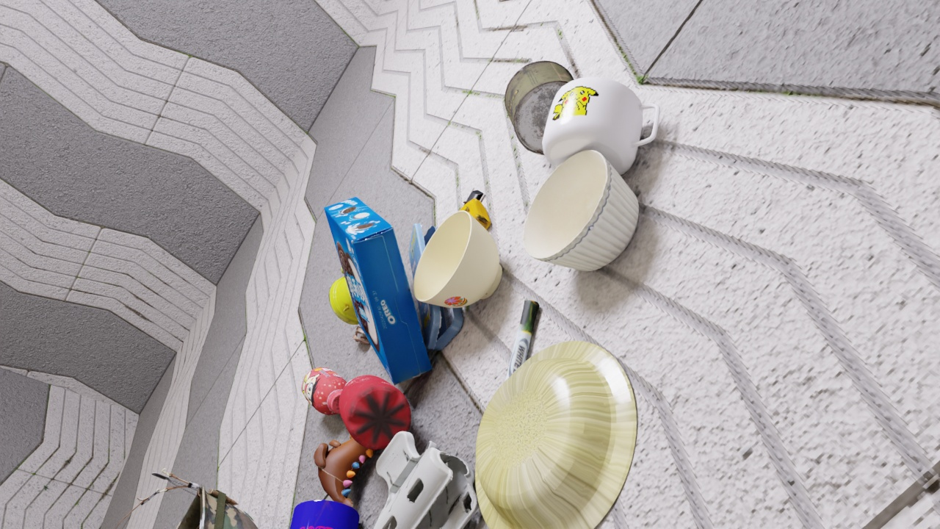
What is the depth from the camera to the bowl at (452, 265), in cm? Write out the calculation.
Edges: (458, 211), (457, 307)
True size across the line of sight ≈ 11.5 cm
Apparent size = √((458 - 457)² + (307 - 211)²) = 96 px
Focal length ≈ 670 px
Depth = focal length × true size / apparent size = 670 × 11.5 / 96 = 80.3 cm
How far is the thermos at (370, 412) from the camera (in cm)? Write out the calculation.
Edges: (373, 375), (373, 450)
True size across the line of sight ≈ 9.4 cm
Apparent size = 450 - 375 = 75 px
Depth = focal length × true size / apparent size = 670 × 9.4 / 75 = 84.0 cm
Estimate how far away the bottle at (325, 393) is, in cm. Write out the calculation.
Edges: (329, 368), (317, 411)
True size across the line of sight ≈ 6.7 cm
Apparent size = √((329 - 317)² + (411 - 368)²) = 45 px
Depth = focal length × true size / apparent size = 670 × 6.7 / 45 = 99.8 cm
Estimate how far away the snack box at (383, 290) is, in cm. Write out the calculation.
Edges: (352, 197), (406, 381)
True size across the line of sight ≈ 25.8 cm
Apparent size = √((406 - 352)² + (381 - 197)²) = 192 px
Depth = focal length × true size / apparent size = 670 × 25.8 / 192 = 90.0 cm
